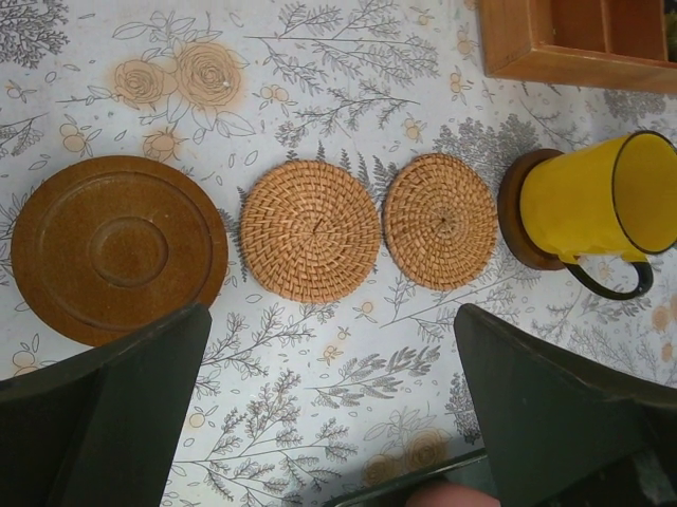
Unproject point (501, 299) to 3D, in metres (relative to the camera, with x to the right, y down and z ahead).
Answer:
(0.137, 0.034, 0.351)

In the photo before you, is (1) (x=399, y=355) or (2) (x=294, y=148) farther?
(1) (x=399, y=355)

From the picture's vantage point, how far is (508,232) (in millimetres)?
347

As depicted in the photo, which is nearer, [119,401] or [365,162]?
[119,401]

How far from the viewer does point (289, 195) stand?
0.272 metres

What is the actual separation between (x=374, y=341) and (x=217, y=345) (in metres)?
0.112

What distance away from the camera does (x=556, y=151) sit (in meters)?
0.366

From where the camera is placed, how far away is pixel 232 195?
0.263 meters

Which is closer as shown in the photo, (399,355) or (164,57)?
(164,57)

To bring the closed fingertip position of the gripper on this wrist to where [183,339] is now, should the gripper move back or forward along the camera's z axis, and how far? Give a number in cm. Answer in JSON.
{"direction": "back", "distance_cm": 2.3}

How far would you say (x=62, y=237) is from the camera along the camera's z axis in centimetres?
21.8

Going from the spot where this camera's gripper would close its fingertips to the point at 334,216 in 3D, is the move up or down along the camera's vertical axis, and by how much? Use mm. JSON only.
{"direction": "up", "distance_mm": 49}

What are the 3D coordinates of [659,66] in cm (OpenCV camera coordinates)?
(28.7, -17.5, 36.7)

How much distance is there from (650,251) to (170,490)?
35.2 centimetres

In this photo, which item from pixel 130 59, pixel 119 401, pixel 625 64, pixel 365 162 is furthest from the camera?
pixel 625 64

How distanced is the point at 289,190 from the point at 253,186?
23mm

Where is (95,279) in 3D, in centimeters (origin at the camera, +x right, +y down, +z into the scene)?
(-13.5, 1.1, 22.4)

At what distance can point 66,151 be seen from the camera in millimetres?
227

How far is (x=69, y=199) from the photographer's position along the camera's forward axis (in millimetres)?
218

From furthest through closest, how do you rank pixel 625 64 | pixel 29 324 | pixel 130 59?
pixel 625 64 > pixel 130 59 > pixel 29 324

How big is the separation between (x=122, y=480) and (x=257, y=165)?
21.1 cm

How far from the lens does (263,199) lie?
0.870 feet

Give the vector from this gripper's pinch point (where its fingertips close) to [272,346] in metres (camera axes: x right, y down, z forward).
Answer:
(-0.042, 0.039, 0.122)

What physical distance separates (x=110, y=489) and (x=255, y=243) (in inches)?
7.31

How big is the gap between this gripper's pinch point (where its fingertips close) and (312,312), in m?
0.136

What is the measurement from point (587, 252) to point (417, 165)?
15.0 centimetres

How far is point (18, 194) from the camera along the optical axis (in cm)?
21.8
